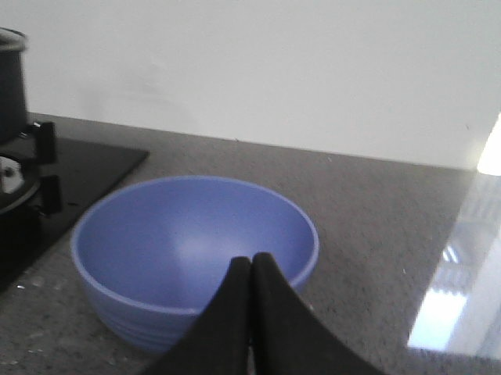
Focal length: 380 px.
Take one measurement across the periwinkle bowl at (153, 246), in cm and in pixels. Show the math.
Real size: about 14.8 cm
Edges: (87, 295), (291, 202)
Apparent size = sqrt((291 - 87)^2 + (295 - 202)^2) = 224 px
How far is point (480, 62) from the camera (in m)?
0.535
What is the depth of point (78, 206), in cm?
38.0
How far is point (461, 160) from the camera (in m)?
0.596
